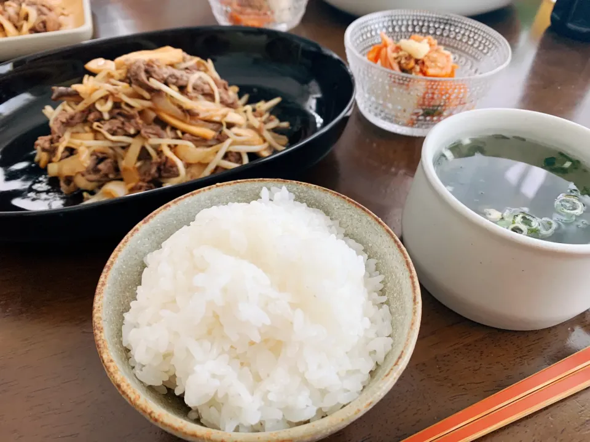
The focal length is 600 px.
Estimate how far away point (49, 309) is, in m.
0.27
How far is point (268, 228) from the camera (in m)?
0.25
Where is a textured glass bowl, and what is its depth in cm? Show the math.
Location: (418, 91)
Opposite edges: (355, 80), (510, 54)
Span in the image = sqrt((510 - 355)^2 + (80 - 54)^2) = 157 px
Real span: about 9.5 cm
Depth = focal length * real span / span in the image = 600 * 9.5 / 157 = 36.3 cm
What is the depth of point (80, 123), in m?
0.34
